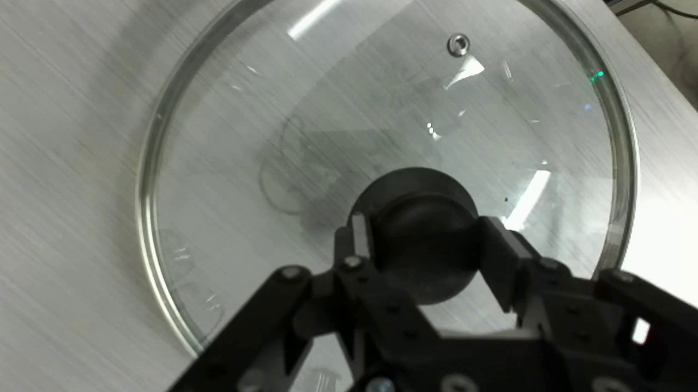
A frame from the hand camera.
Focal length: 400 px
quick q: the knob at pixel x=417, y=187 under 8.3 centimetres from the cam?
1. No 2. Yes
1. No

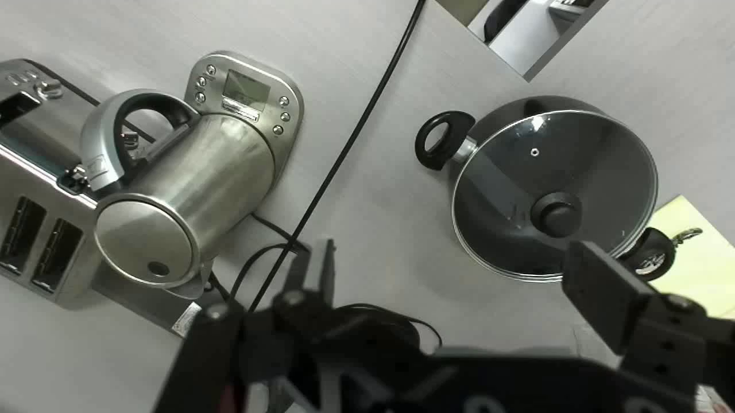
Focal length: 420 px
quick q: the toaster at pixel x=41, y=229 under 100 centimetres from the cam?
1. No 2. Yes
2. Yes

